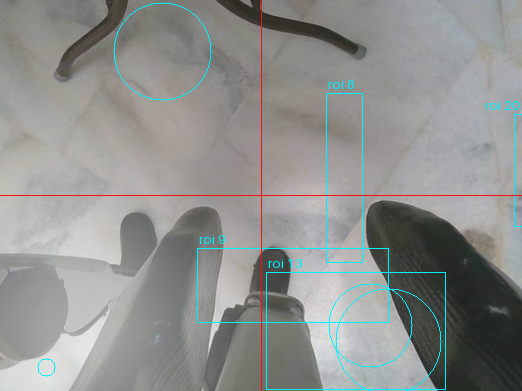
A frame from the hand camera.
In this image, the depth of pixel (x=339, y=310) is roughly 63.2cm.
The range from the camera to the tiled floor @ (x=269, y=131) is 66.1cm.
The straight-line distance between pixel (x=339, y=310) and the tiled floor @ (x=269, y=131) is 37.5cm.
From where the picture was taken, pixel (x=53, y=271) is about 34.5cm away.
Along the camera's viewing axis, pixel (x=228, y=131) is 66.6cm out.
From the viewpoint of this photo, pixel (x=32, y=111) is 69.7cm away.
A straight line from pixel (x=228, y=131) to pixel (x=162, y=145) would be 13.8cm long.
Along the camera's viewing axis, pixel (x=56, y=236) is 67.4cm out.
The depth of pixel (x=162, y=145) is 67.2cm.
